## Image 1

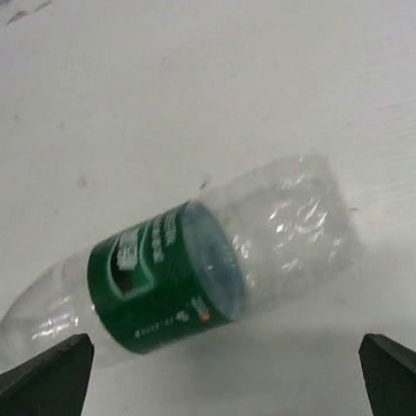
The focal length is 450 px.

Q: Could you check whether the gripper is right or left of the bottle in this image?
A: left
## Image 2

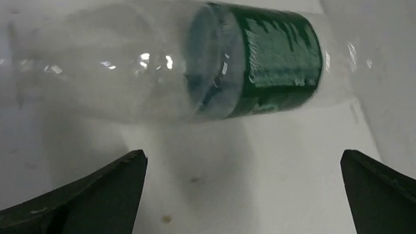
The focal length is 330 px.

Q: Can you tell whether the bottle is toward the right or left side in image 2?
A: left
